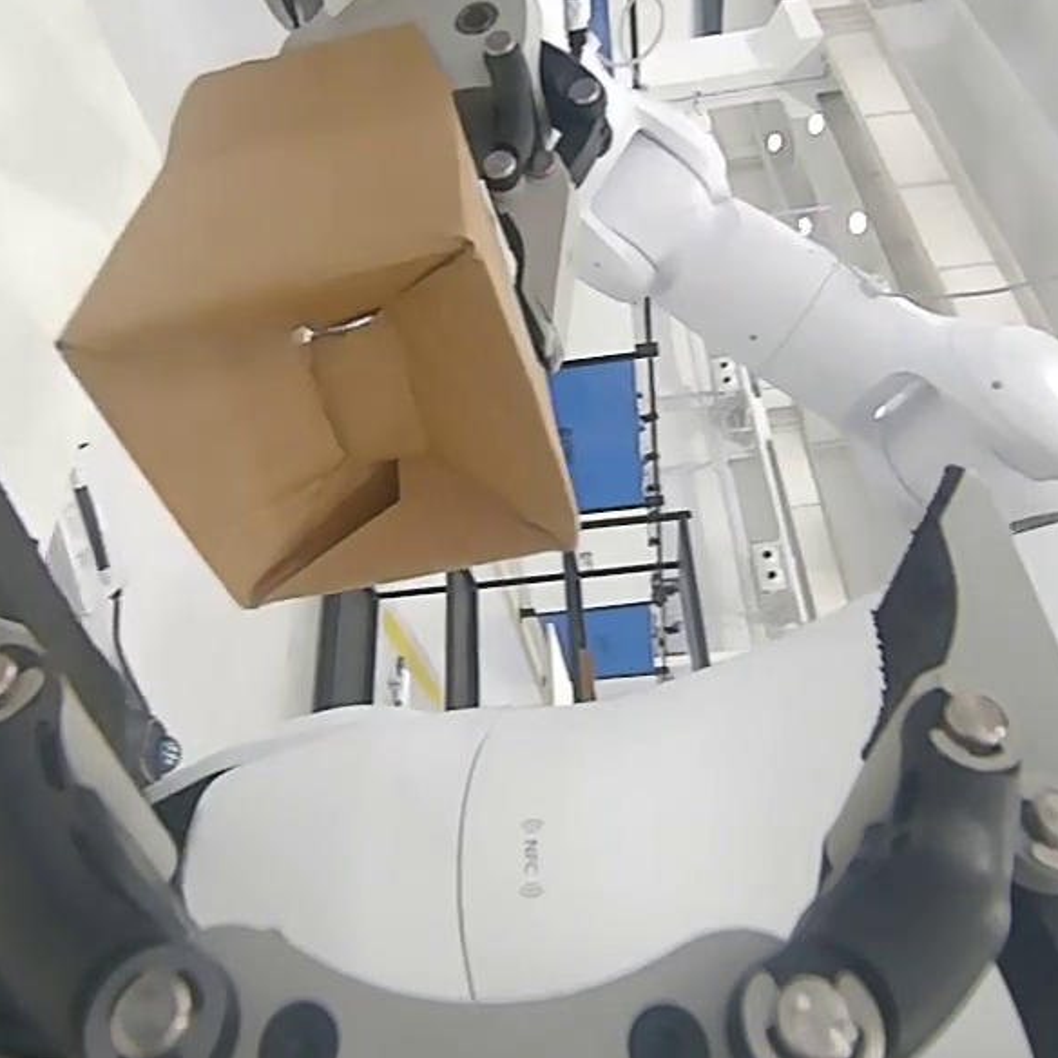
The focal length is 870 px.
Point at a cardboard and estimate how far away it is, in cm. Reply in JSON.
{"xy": [316, 383], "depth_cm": 18.7}
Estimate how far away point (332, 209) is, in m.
0.17
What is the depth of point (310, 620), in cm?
245.0
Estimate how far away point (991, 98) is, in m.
5.35
